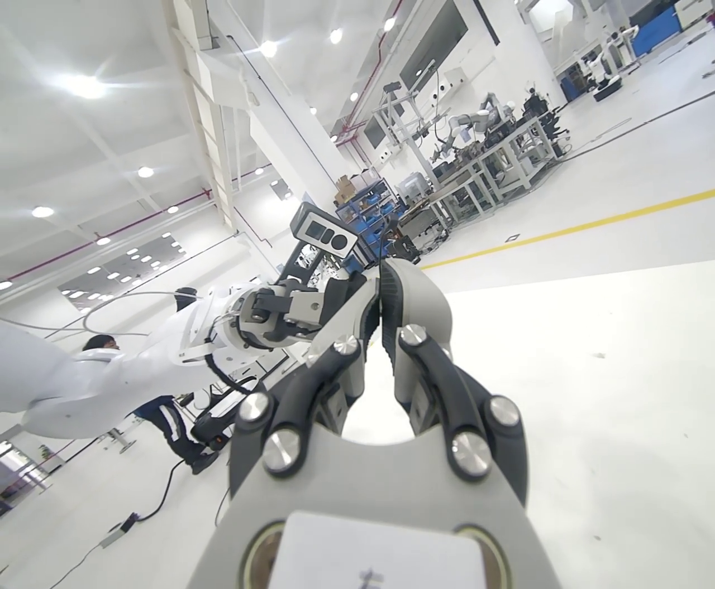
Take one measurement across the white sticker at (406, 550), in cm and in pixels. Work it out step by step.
Real size ≈ 3.5 cm
Edge pixels: (279, 550), (480, 550)
Apparent size = 480 - 279 = 201 px
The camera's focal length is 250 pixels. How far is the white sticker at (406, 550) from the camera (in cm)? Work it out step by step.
Distance = focal length · real size / apparent size = 250 · 3.5 / 201 = 4.4 cm
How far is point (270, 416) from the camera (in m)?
0.067
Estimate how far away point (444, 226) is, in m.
4.028
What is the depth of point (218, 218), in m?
6.627
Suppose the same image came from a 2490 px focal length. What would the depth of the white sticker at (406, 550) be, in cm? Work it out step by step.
Distance = focal length · real size / apparent size = 2490 · 3.5 / 201 = 43.4 cm
